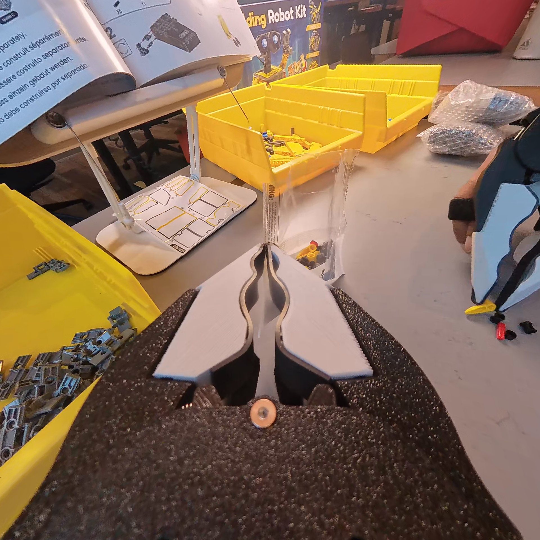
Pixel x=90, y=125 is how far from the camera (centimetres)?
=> 19.3
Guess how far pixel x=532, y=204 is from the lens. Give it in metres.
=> 0.176
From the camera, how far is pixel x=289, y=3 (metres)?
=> 0.468
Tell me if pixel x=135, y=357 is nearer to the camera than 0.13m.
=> Yes.
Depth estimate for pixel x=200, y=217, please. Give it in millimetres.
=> 343
